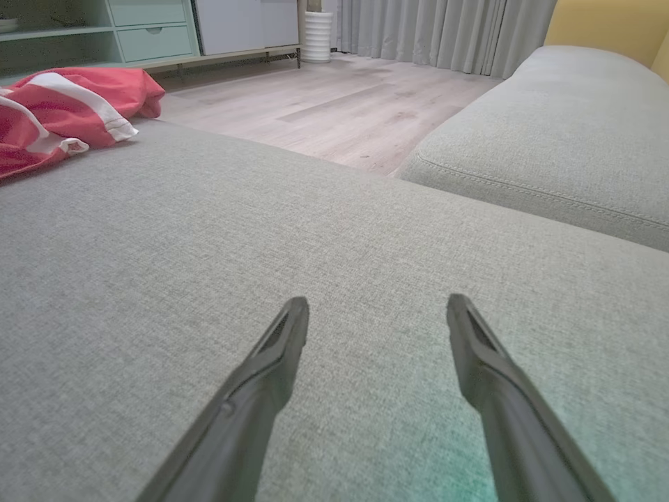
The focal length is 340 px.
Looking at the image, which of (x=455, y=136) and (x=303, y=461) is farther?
(x=455, y=136)

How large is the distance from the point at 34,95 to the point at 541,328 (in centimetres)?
37.8

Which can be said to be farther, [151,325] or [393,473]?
[151,325]

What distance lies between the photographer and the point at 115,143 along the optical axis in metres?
0.32

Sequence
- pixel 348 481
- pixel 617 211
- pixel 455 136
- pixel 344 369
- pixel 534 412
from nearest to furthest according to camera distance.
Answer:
pixel 534 412 < pixel 348 481 < pixel 344 369 < pixel 617 211 < pixel 455 136

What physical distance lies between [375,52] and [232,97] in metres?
2.15

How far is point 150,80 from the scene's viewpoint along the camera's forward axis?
45.6 cm

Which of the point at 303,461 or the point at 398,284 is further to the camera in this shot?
the point at 398,284

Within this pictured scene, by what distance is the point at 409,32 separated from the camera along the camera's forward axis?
329.9 cm

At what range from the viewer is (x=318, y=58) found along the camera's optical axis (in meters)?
3.08

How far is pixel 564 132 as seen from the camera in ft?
1.46

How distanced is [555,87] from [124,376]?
87.4cm

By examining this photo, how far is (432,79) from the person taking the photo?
8.972 feet

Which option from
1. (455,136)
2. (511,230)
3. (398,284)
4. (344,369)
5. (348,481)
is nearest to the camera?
(348,481)

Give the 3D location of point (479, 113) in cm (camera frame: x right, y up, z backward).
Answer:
(23.3, 22.0, -54.6)

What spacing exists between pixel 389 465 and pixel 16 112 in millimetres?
331

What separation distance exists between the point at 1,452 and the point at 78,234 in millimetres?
122

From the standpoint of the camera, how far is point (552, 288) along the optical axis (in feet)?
0.52

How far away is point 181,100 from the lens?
1936 millimetres

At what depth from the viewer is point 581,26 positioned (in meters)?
1.97

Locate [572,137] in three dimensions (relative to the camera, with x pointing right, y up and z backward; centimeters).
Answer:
(31.5, 15.2, -43.3)

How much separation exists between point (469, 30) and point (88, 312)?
3.68 meters

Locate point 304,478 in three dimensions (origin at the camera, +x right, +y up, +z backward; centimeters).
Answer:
(-0.9, -6.4, -9.2)
